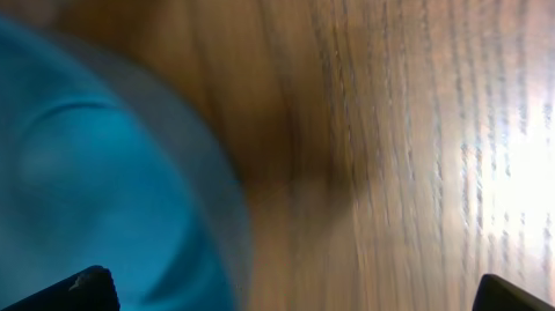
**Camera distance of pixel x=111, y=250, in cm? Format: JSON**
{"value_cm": 17.0}

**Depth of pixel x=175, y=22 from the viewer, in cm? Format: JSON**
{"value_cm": 13.7}

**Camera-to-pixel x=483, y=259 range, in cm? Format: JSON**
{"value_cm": 13.8}

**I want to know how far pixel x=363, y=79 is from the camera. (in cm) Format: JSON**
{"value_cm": 12.9}

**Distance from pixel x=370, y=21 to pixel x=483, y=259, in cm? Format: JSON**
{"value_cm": 9.7}

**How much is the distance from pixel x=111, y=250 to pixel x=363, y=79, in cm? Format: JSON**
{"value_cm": 13.1}

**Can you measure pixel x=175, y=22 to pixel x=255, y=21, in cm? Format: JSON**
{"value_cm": 3.0}

